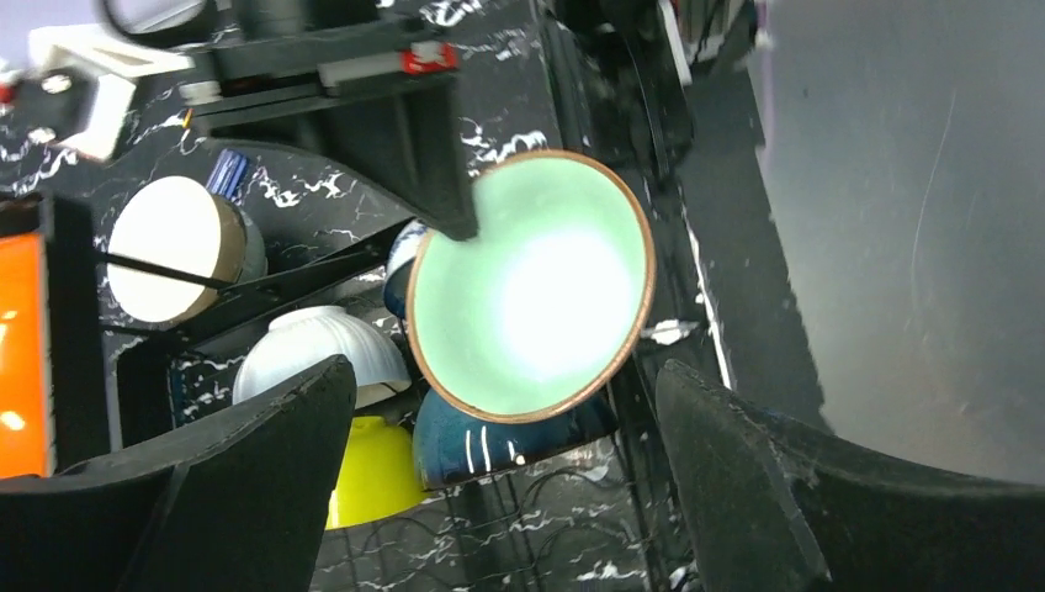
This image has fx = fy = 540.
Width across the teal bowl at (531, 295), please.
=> Looks like 11.8 centimeters.
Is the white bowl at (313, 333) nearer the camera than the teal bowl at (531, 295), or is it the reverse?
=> Going with the teal bowl.
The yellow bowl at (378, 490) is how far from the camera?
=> Roughly 31.6 centimeters.
